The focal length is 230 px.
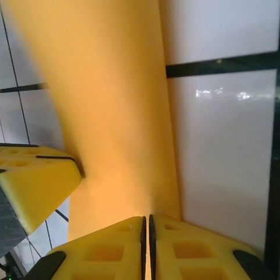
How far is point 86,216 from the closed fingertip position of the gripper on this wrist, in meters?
0.067

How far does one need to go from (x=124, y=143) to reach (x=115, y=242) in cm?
3.9

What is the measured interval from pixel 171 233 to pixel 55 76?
10.4 cm

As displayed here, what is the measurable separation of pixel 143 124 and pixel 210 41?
0.035 m

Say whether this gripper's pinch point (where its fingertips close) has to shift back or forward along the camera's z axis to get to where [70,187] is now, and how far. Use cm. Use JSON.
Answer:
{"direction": "forward", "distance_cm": 3.8}

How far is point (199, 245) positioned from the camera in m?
0.069

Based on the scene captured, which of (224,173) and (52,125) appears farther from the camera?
(52,125)

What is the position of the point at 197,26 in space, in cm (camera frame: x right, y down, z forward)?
(1.6, -3.1, 6.2)

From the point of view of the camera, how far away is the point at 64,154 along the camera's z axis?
139mm

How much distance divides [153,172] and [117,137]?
0.88 inches

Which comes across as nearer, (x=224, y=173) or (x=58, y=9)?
(x=224, y=173)

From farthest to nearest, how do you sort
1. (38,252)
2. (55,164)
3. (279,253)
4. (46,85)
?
(38,252) → (46,85) → (55,164) → (279,253)

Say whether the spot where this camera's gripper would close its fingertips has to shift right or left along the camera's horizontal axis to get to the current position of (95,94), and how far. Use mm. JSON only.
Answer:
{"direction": "left", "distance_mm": 23}

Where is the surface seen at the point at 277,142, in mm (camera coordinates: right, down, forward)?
(33, 0, 54)

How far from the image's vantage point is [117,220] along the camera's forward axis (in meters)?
0.117

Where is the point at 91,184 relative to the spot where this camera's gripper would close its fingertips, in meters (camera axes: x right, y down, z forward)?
(-0.031, -0.011, 0.037)

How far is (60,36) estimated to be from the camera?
110 mm

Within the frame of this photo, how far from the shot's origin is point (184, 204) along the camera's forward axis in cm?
8.1

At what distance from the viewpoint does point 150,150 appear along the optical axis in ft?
0.274

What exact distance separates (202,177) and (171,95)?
0.092 ft

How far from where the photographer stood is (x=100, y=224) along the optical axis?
134mm

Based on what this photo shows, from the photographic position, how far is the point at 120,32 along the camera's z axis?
78 mm

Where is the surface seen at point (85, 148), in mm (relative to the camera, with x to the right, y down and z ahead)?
(-29, 5, 124)

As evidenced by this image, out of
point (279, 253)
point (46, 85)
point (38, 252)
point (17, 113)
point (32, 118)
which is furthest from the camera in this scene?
point (38, 252)

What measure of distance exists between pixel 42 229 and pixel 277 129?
25.3 cm

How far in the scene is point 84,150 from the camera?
0.125 m

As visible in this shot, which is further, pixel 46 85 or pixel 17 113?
pixel 17 113
